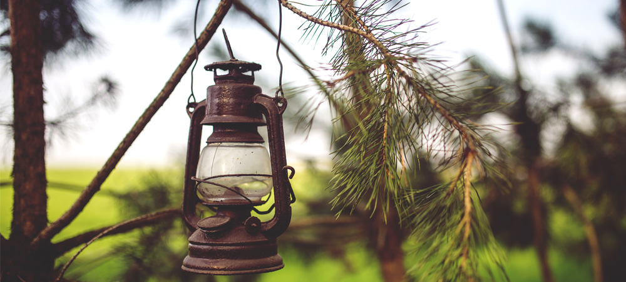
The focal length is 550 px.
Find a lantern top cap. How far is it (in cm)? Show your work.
Pixel: (233, 67)
Edge pixels: (207, 64), (253, 77)
Apparent size = sqrt((253 - 207)**2 + (77 - 64)**2) = 48 px
Physical size ~ 5.5 cm
Distance = focal length * physical size / apparent size = 550 * 5.5 / 48 = 63.0 cm
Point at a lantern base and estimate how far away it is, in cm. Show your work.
Pixel: (231, 253)
Edge pixels: (189, 252), (282, 258)
Apparent size = sqrt((282 - 189)**2 + (258 - 252)**2) = 93 px
Physical size ~ 10.1 cm
Distance = focal length * physical size / apparent size = 550 * 10.1 / 93 = 59.7 cm
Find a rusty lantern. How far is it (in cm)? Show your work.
Pixel: (236, 175)
Edge pixels: (229, 45), (235, 272)
Apparent size = sqrt((235 - 229)**2 + (272 - 45)**2) = 227 px
Physical size ~ 25.8 cm
Distance = focal length * physical size / apparent size = 550 * 25.8 / 227 = 62.5 cm
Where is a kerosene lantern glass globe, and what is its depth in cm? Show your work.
Pixel: (231, 167)
Edge pixels: (196, 173), (271, 171)
Apparent size = sqrt((271 - 196)**2 + (173 - 171)**2) = 75 px
Physical size ~ 8.7 cm
Distance = focal length * physical size / apparent size = 550 * 8.7 / 75 = 63.8 cm
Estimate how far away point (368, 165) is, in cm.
56.6
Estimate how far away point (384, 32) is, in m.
0.568
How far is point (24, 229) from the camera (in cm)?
71.2
